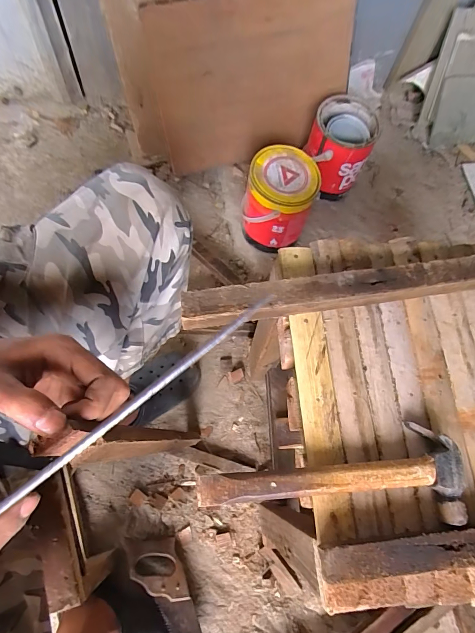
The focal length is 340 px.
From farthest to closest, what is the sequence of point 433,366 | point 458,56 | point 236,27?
point 458,56, point 236,27, point 433,366

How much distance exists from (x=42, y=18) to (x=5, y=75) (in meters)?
0.176

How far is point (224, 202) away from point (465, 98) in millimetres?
741

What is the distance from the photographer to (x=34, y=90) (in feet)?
3.351

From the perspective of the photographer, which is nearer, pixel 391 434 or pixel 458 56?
pixel 391 434

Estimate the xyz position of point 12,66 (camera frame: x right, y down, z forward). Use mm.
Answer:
(-542, -563, 980)

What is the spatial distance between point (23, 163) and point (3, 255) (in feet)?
2.521

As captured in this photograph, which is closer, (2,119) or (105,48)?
(105,48)

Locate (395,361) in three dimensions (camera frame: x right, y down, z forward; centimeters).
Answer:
(17.3, 5.8, 36.3)

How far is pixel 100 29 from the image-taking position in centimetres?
86.6

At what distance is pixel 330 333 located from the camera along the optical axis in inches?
14.58

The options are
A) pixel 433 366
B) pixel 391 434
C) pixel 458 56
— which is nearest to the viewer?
pixel 391 434

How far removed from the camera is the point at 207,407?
0.735m

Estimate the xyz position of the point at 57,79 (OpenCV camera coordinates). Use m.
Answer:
(-0.449, -0.549, 1.005)

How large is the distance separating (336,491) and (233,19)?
90.5 cm

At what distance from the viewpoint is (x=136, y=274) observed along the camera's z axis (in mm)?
372

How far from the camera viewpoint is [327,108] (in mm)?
943

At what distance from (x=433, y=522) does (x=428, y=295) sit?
24.2cm

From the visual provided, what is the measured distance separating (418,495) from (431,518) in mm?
23

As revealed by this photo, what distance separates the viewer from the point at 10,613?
11.31 inches

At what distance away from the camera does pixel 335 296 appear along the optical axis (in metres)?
0.359

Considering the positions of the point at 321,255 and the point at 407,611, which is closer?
the point at 321,255

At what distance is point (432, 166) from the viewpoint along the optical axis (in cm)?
110.4
